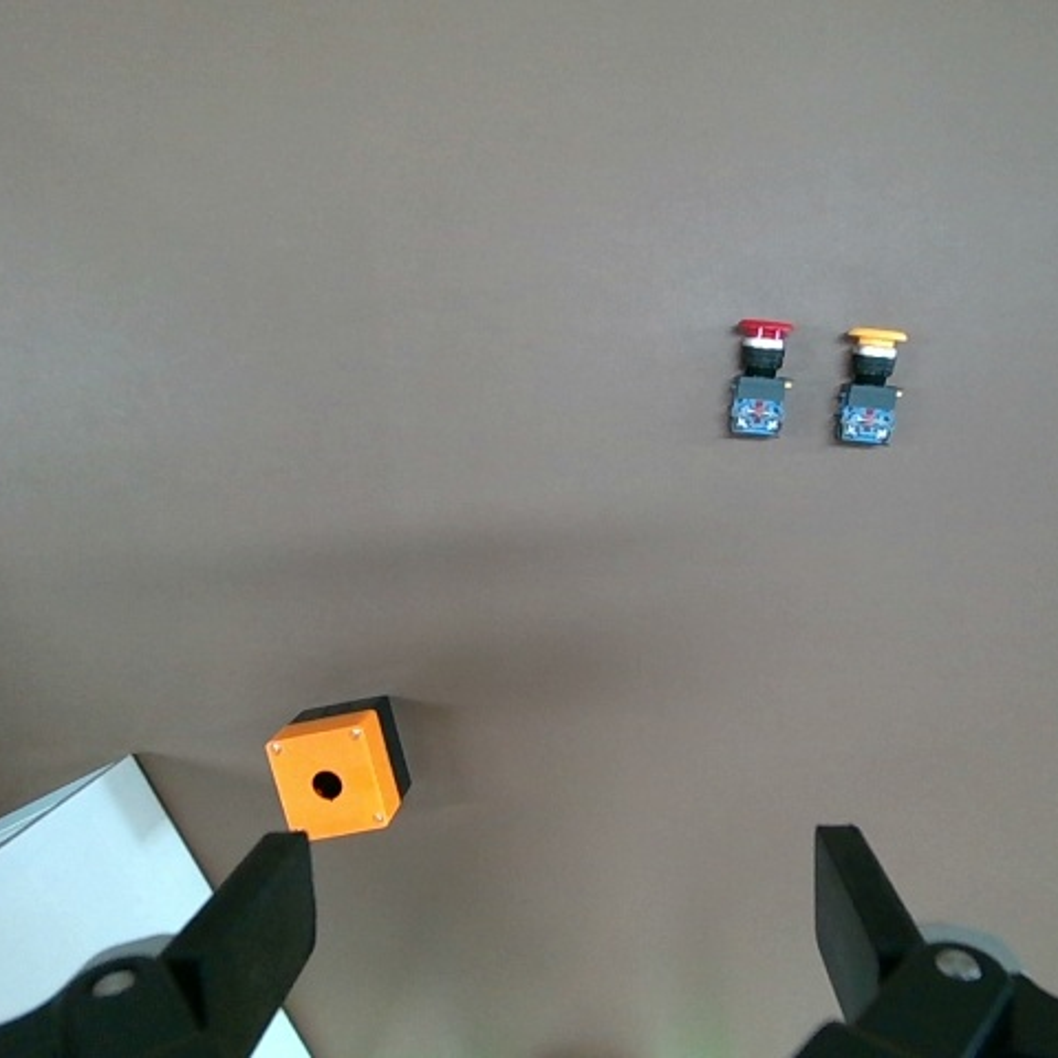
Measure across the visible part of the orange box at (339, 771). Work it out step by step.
Actual size: about 9.3 cm
Edge pixels: (324, 708), (355, 832)
Size in the image = sqrt((355 - 324)^2 + (832 - 708)^2) = 128 px
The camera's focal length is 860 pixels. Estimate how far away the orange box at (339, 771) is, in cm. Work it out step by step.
Depth = focal length * actual size / size in the image = 860 * 9.3 / 128 = 62.5 cm
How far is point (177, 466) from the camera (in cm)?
62.7
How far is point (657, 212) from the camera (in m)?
0.586
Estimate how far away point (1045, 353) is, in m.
0.591
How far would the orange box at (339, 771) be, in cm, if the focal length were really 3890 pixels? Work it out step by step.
Depth = focal length * actual size / size in the image = 3890 * 9.3 / 128 = 282.6 cm
